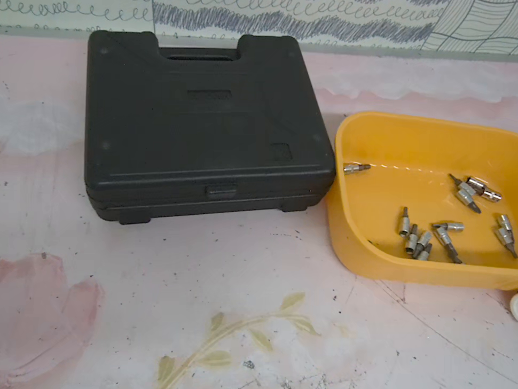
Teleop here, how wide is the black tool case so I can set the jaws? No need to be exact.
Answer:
22 centimetres
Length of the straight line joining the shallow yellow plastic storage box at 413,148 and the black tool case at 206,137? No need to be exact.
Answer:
24 centimetres
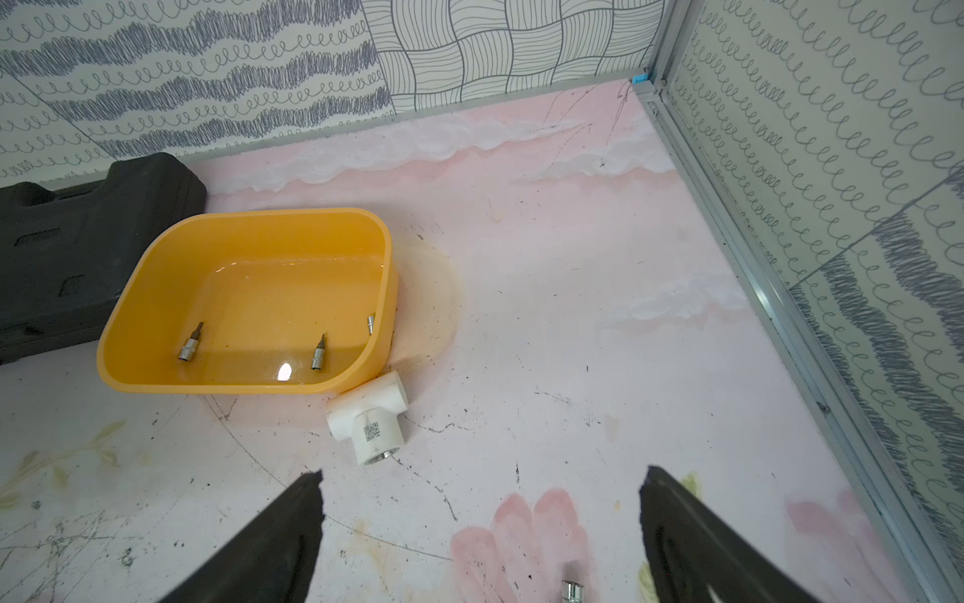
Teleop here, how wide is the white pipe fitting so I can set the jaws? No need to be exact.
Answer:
6 centimetres
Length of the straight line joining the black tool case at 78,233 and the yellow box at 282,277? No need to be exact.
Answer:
20 centimetres
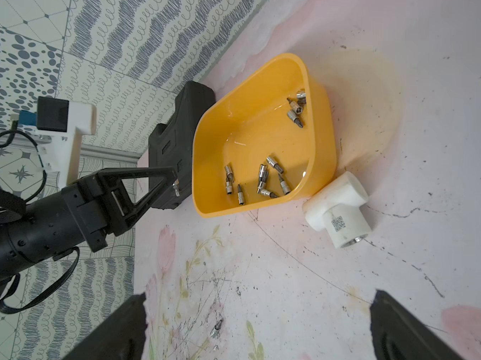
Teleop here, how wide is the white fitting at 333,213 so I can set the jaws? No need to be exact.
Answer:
6 centimetres
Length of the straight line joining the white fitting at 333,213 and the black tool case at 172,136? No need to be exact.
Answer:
38 centimetres
